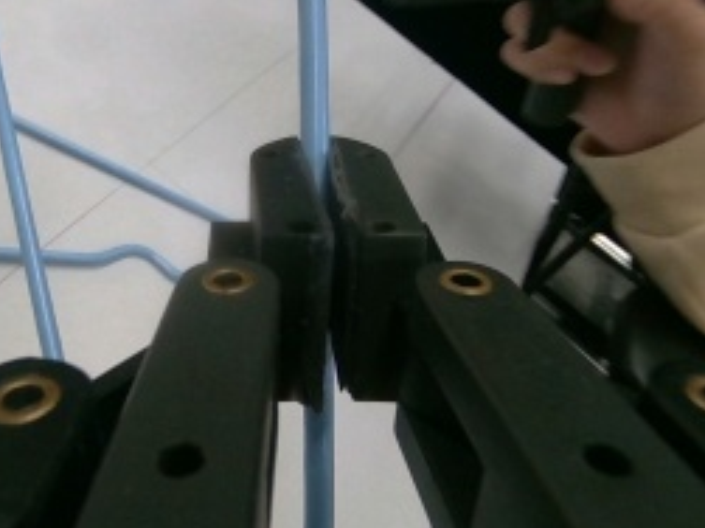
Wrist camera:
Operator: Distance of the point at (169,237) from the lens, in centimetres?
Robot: Looks like 26.4 centimetres.
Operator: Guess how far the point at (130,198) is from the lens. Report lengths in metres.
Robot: Depth: 0.263 metres.
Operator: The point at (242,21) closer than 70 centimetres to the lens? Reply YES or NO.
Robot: YES.
